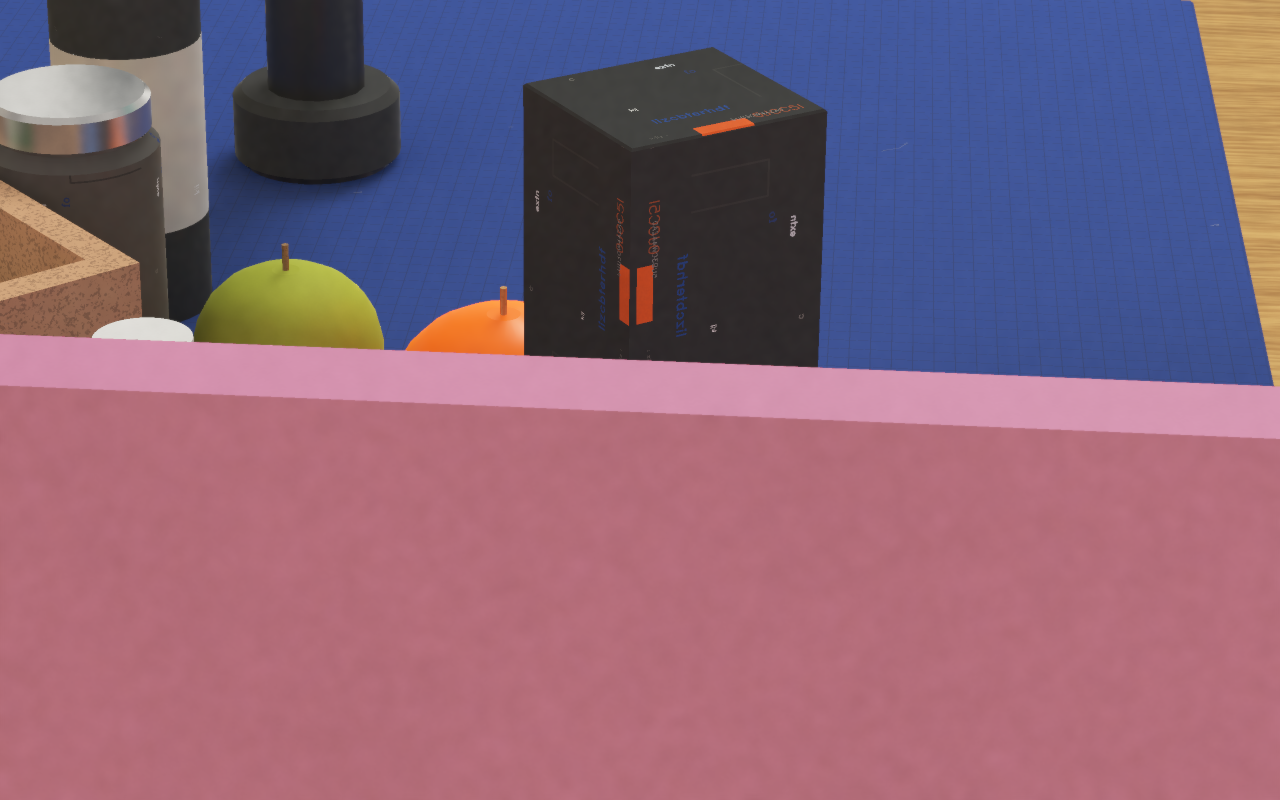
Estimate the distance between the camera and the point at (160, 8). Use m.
1.38
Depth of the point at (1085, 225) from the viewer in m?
1.54
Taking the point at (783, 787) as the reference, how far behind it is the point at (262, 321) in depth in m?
0.70
